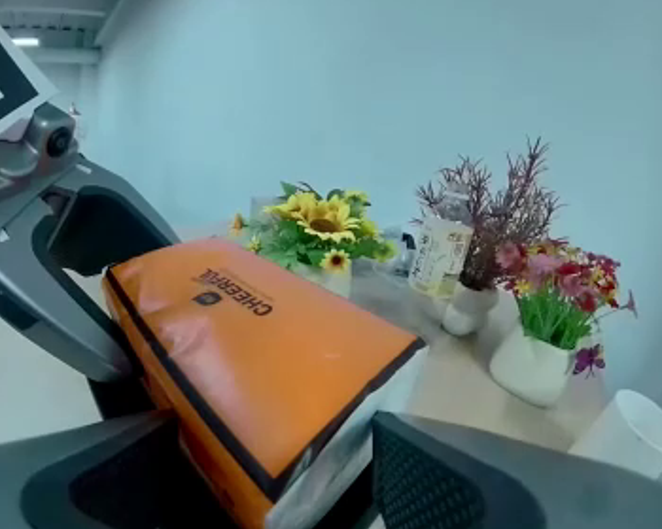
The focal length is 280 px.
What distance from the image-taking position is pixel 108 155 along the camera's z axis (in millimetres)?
2838

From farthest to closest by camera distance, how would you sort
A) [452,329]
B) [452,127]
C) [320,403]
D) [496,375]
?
[452,127] → [452,329] → [496,375] → [320,403]

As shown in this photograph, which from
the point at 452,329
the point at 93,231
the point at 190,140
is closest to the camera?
the point at 93,231

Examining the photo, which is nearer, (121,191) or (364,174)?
(121,191)

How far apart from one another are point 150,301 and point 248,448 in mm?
81

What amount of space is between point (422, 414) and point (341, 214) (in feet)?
0.874

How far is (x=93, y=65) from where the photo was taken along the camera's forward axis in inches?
115.10

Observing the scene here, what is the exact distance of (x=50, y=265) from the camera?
3.57 inches

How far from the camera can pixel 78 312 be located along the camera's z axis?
0.301 feet

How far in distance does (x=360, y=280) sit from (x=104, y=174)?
481 mm

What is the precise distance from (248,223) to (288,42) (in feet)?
3.313

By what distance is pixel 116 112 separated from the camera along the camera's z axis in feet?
8.094

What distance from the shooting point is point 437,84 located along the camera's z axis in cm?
70.4

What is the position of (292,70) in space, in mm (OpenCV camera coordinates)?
(-129, -761, 995)

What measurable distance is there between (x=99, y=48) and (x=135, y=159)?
107.47 inches

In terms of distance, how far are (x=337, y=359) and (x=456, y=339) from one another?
0.409m

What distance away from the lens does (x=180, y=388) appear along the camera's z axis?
0.269 feet

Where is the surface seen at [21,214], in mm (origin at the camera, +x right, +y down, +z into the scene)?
(-147, -27, 89)

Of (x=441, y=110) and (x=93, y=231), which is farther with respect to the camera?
(x=441, y=110)

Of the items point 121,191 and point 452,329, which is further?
point 452,329

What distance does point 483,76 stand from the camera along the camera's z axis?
2.054 feet

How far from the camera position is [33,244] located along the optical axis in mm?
87

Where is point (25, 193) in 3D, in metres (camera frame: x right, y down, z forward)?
(-0.153, -0.039, 0.094)
